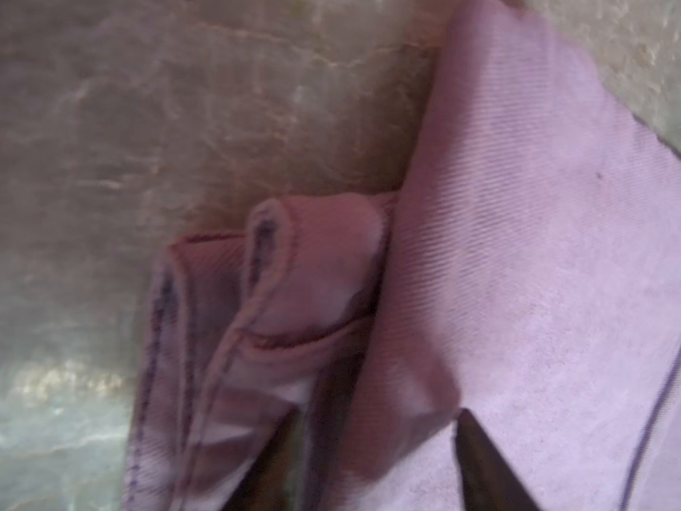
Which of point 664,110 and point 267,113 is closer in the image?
point 267,113

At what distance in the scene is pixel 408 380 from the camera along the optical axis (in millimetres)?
83

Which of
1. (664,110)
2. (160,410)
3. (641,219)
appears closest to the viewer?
(160,410)

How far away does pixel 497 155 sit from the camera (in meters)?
0.08

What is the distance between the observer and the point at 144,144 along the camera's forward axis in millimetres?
86

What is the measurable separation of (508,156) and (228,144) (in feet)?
0.25

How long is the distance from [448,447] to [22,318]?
11.8cm

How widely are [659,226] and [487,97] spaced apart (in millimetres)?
102

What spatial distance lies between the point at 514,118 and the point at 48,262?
121mm

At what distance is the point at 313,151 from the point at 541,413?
121mm

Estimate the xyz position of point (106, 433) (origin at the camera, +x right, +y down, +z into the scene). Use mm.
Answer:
(-65, 47, 102)

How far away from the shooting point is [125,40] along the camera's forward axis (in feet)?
0.26

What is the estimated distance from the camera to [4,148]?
0.08 meters

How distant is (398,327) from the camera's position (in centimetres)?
8.1

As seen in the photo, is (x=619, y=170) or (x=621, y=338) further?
(x=621, y=338)

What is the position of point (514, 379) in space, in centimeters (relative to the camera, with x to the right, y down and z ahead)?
(5.9, 3.9, 10.5)

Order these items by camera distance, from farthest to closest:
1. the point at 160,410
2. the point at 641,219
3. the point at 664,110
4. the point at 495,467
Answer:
the point at 664,110 → the point at 641,219 → the point at 160,410 → the point at 495,467

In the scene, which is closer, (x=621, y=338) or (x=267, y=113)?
(x=267, y=113)

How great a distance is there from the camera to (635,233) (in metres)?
0.11

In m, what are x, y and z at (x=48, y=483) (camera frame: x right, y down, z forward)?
(-0.078, 0.058, 0.101)

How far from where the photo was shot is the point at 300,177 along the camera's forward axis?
0.327 ft

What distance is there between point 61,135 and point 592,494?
0.24 metres

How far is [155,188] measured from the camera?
9.0cm
